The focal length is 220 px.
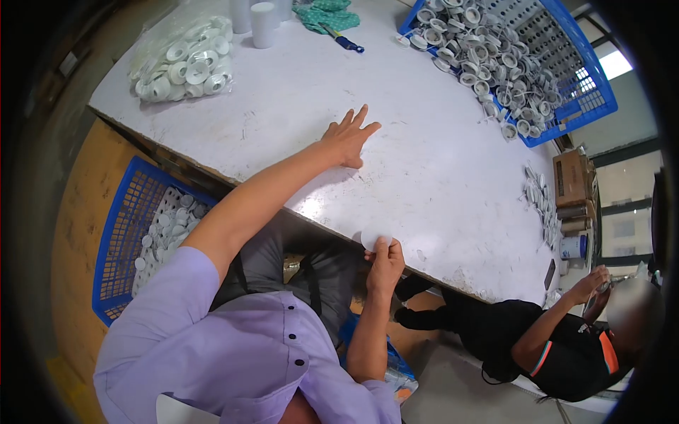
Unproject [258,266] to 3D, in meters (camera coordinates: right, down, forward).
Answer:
(-0.204, 0.114, 0.517)

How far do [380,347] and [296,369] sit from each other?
21.6 cm

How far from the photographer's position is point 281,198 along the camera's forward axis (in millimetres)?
311

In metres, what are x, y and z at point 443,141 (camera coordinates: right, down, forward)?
(0.309, -0.236, 0.555)

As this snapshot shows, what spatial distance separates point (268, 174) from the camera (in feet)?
0.955

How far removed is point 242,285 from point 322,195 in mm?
275

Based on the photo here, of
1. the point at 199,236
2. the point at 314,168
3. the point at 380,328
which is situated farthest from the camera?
the point at 380,328

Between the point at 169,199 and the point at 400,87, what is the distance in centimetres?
125.1

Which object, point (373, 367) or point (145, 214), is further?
point (145, 214)

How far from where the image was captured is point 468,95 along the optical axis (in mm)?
632

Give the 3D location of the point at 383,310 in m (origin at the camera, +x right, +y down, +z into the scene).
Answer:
(0.083, 0.166, 0.376)

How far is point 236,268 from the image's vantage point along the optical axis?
0.474m

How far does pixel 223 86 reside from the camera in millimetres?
388

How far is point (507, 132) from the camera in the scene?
65.8 cm

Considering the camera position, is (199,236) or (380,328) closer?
(199,236)

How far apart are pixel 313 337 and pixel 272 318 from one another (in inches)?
3.19

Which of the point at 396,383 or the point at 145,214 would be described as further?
the point at 145,214

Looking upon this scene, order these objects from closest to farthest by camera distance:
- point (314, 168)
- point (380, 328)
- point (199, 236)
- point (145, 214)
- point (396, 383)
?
1. point (199, 236)
2. point (314, 168)
3. point (380, 328)
4. point (396, 383)
5. point (145, 214)

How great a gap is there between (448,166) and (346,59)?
0.434 meters

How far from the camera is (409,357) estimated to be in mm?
1372

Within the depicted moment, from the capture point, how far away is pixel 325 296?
539 millimetres

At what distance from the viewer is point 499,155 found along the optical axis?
0.641m

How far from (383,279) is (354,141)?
0.815 feet
